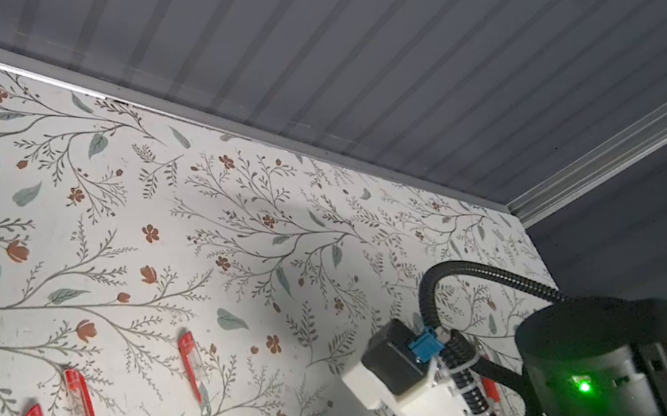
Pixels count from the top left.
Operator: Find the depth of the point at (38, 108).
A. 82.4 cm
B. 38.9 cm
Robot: B
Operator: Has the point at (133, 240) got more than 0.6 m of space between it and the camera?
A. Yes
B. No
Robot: B
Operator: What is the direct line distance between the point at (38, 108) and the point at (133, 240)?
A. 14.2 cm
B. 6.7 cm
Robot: A
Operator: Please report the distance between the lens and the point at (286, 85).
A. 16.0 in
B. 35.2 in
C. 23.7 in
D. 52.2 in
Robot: C
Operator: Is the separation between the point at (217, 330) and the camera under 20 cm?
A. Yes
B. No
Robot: B
